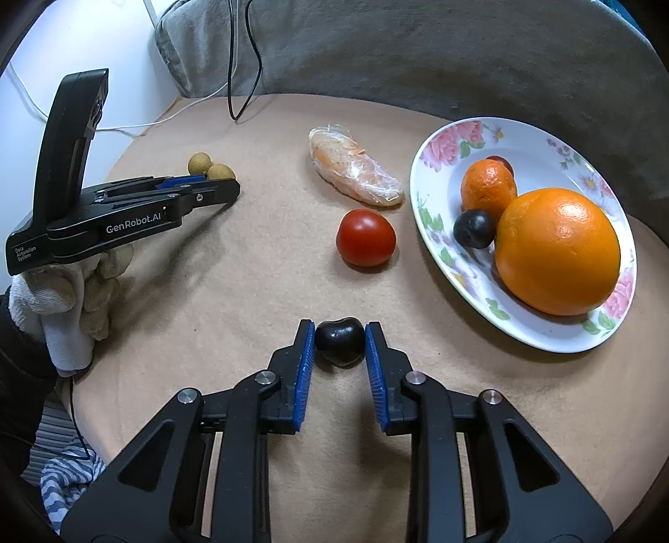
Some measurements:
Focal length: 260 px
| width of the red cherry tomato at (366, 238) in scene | 3 centimeters |
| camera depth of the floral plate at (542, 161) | 14 centimeters |
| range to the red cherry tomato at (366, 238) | 13 centimeters |
